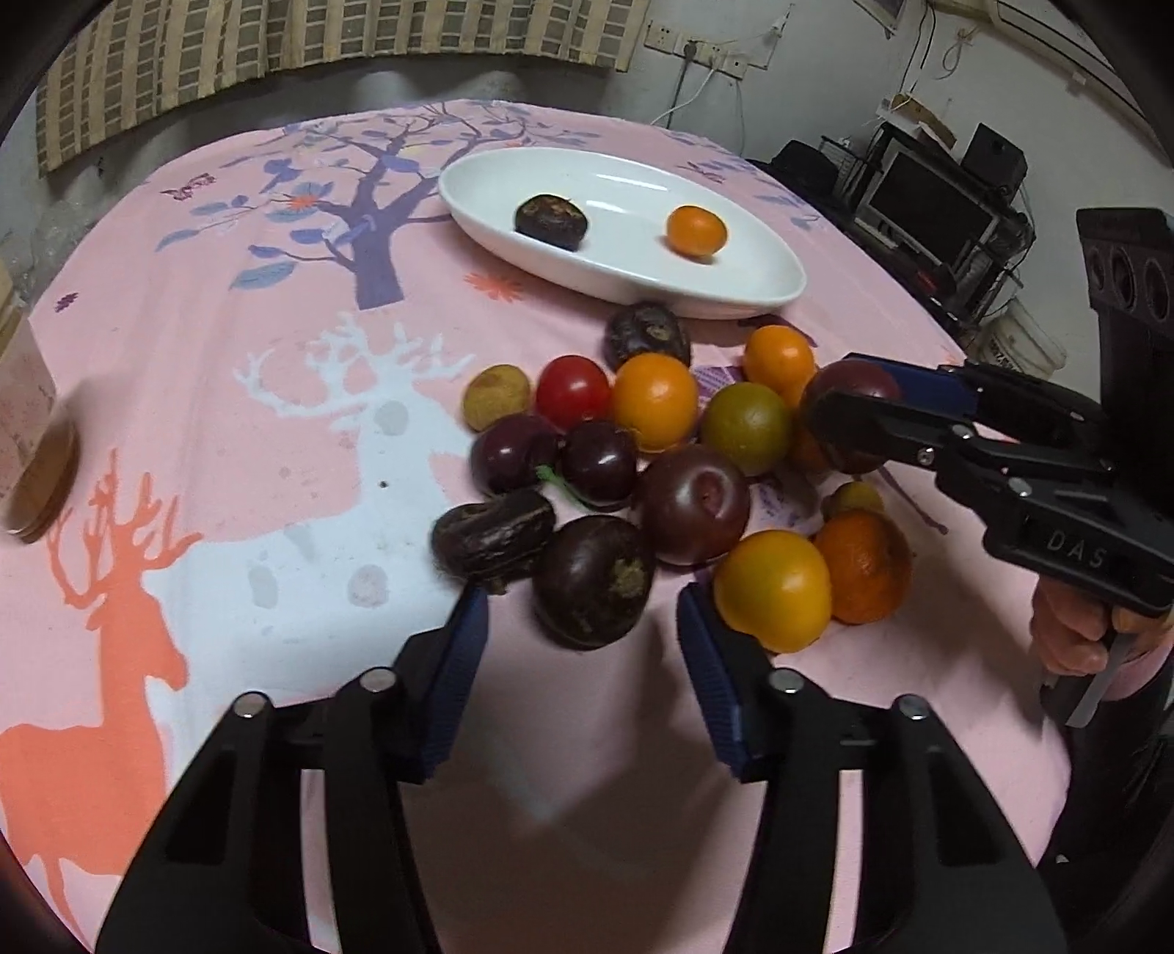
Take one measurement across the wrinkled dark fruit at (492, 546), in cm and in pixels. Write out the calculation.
True size ~ 3.4 cm
Opposite edges: (435, 562), (554, 529)
Apparent size = sqrt((554 - 435)**2 + (562 - 529)**2) = 123 px
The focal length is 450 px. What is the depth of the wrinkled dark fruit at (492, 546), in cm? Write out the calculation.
Depth = focal length * true size / apparent size = 450 * 3.4 / 123 = 12.4 cm
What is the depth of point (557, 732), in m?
0.112
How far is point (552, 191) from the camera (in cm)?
30.4
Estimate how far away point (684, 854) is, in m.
0.095
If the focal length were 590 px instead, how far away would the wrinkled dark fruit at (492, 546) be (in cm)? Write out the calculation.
Depth = focal length * true size / apparent size = 590 * 3.4 / 123 = 16.3 cm
